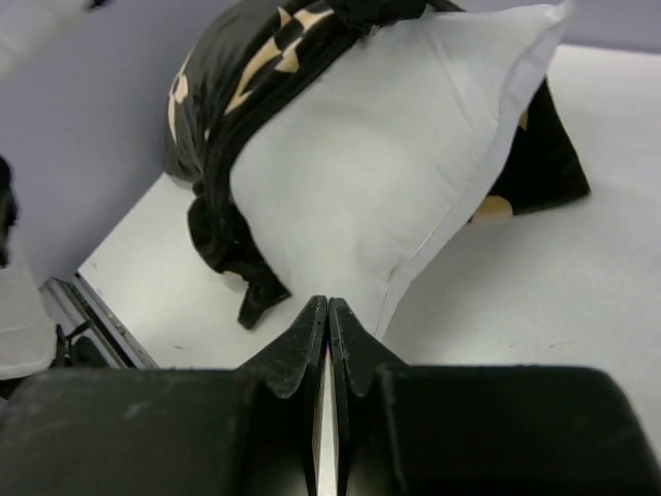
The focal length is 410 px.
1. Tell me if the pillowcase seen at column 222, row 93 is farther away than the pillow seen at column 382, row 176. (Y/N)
Y
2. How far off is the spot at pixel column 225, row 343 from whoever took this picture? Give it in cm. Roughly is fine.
54
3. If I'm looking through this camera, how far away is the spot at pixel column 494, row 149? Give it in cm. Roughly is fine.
33
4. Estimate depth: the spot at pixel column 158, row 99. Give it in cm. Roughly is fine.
77
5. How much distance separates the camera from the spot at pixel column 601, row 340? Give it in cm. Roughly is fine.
38
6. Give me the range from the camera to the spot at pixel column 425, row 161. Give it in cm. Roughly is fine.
34
